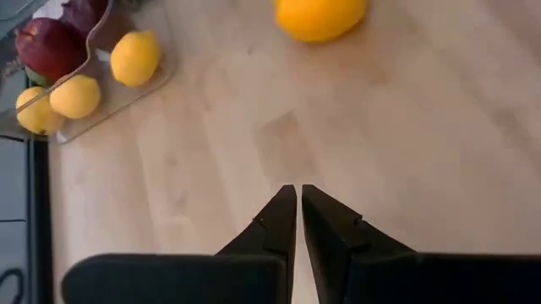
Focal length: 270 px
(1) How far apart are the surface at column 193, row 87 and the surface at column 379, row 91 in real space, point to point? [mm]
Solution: 210 millimeters
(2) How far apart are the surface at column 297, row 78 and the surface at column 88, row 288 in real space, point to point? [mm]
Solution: 269 millimeters
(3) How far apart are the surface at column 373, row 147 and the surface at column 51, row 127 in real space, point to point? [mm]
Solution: 409 millimeters
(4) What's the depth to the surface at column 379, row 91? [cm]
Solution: 24.7 centimeters
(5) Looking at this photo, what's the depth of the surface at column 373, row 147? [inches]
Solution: 9.3 inches
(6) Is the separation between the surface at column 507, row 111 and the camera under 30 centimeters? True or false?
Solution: true
